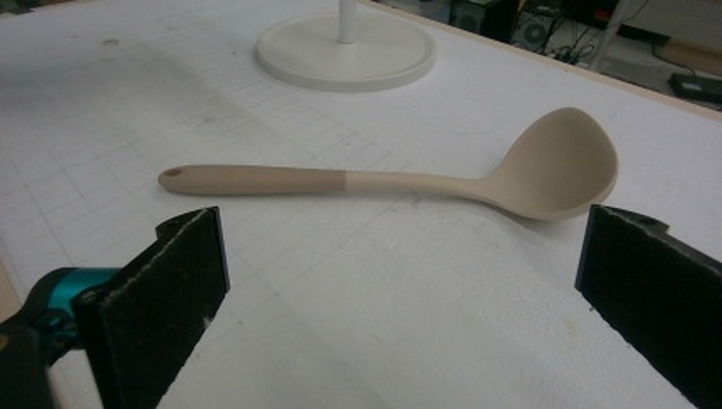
1. The handle at (196, 179) length (mm)?
126 mm
2. How far apart are the spoon at (555, 174) and the handle at (196, 179) in real space, point to point (mm)?
238 mm
3. How far should the jaws open to grab the handle at (196, 179) (mm)?
19 mm
4. From the camera, how far is the spoon (mm)?
241 mm
